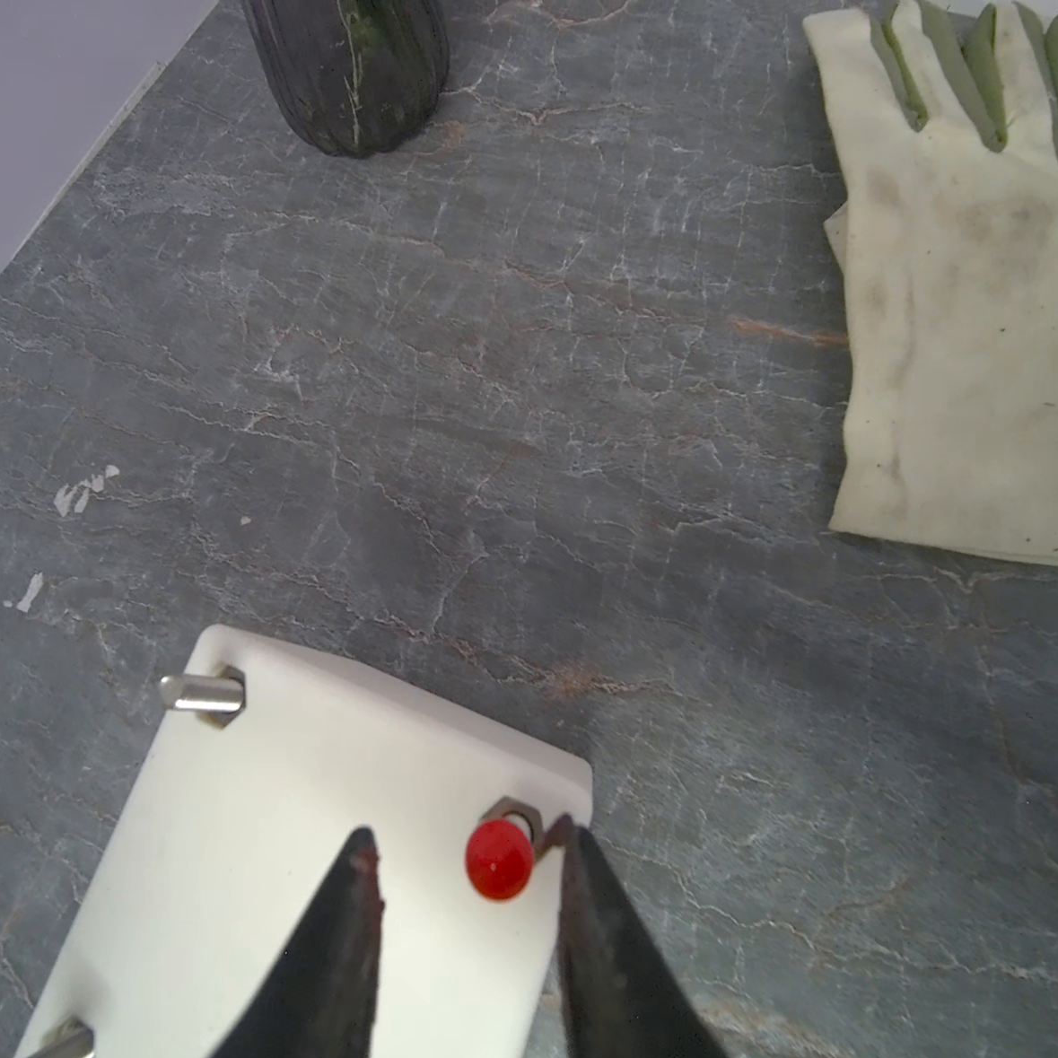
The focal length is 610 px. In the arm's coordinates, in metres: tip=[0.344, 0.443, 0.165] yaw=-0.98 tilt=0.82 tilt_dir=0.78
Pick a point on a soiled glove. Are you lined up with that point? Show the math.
Soiled glove: at (1024, 432)
Where the gripper would land if it went straight down: (489, 847)
Gap right in the image ≈ 0.187 m
Gap up in the image ≈ 0.125 m
Image right, in the arm's axes = (cos(yaw), sin(yaw)) = (cos(-0.98), sin(-0.98)) = (0.557, -0.830)
Image up, in the arm's axes = (-sin(yaw), cos(yaw)) = (0.830, 0.557)
Move = gap right × image right + gap up × image up = 0.187 × (0.557, -0.830) + 0.125 × (0.830, 0.557) = (0.208, -0.086) m
New position = tip + move = (0.344, 0.443) + (0.208, -0.086) = (0.552, 0.357) m
Length of the move = √(0.208² + (-0.086)²) = 0.225 m
Lined up (within 0.02 m)? 0.225 ≥ 0.02, so no
